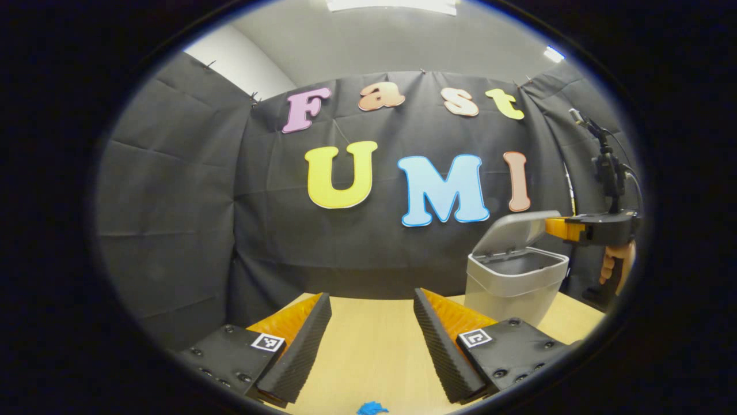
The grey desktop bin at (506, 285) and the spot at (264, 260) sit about 1.057 meters from each other.
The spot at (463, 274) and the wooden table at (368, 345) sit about 0.558 meters from each other.
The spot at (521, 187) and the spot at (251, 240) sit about 1.536 meters from each other.
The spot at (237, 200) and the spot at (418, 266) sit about 1.090 meters from each other.
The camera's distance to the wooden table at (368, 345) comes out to 0.421 meters.
